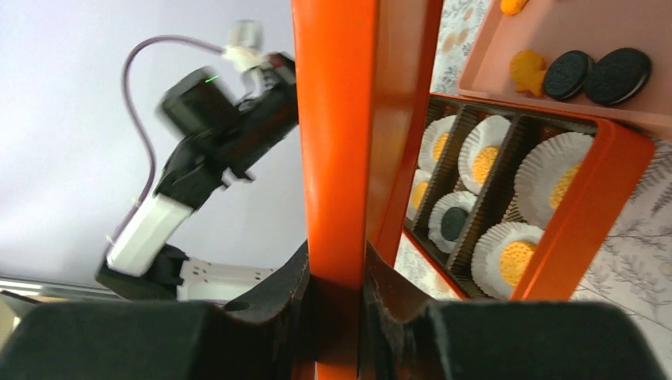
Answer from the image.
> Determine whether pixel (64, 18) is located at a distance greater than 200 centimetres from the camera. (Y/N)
N
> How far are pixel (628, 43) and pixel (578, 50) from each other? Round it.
5 centimetres
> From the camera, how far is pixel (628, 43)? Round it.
29 centimetres
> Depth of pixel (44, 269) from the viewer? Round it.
82 centimetres
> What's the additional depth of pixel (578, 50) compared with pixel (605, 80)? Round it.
5 centimetres
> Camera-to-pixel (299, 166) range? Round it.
89 centimetres
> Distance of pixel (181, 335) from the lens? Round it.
3 centimetres
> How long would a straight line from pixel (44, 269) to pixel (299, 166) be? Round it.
66 centimetres
